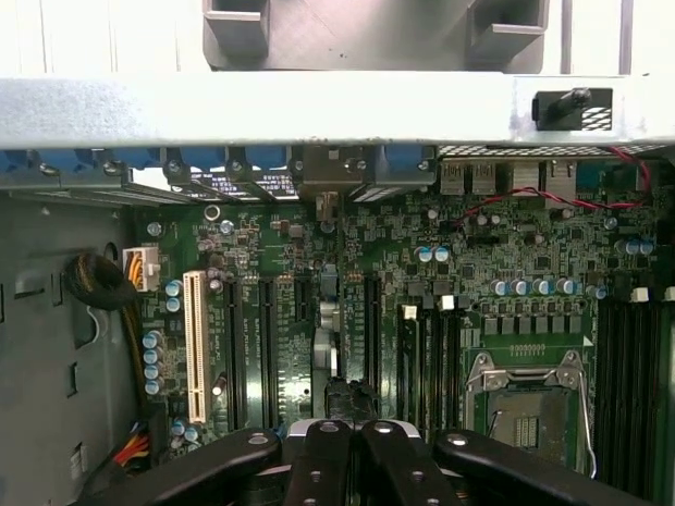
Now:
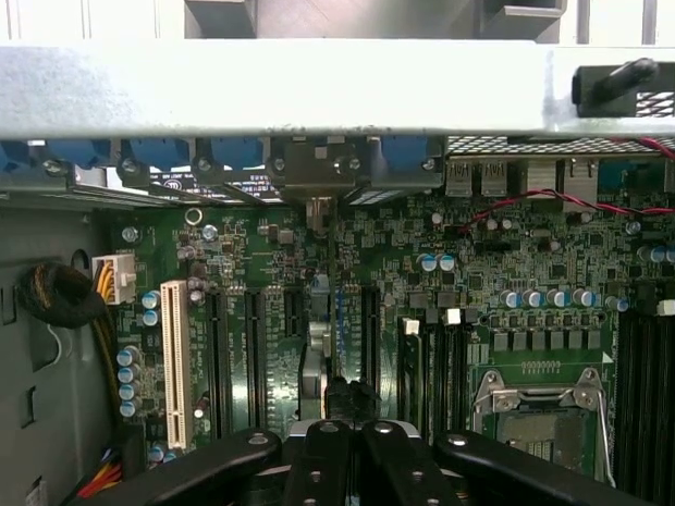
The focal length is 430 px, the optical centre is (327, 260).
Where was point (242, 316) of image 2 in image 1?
[256, 303]
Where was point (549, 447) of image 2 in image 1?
[535, 423]
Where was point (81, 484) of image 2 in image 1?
[114, 452]
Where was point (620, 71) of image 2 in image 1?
[568, 95]
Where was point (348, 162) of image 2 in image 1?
[356, 163]
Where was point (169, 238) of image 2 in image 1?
[190, 233]
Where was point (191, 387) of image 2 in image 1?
[209, 368]
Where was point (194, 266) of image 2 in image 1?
[212, 257]
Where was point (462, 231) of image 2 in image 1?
[455, 225]
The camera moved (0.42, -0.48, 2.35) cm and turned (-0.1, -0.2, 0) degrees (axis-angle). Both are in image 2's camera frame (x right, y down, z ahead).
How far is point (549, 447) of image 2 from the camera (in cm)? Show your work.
Same point in image 1: (535, 423)
Lens distortion: small
Corrected for the turn = (535, 423) rotated by (0.1, 0.2, 0) degrees = (537, 422)
Disparity in y = 422 − 447 = -25 px
Pixels from centre = 422 − 260 = 162 px
Depth = (focal length × move down − pixels from centre × move ahead) ÷ disparity = (430 × (-0.48) − 162 × 2.35) ÷ (-25) = (-206.4 − 380.7) ÷ (-25) = -587.1 ÷ (-25) = 23.5 cm
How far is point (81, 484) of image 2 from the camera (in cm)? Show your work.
Same point in image 1: (114, 452)
Lens distortion: small
Corrected for the turn = (114, 452) rotated by (0.1, 0.2, 0) degrees = (116, 451)
Disparity in x = 116 − 81 = 35 px
Pixels from centre = 116 − 327 = -211 px
Depth = (focal length × move right − pixels from centre × move ahead) ÷ disparity = (430 × 0.42 − (-211) × 2.35) ÷ 35 = (180.6 − (-495.85)) ÷ 35 = 676.45 ÷ 35 = 19.3 cm
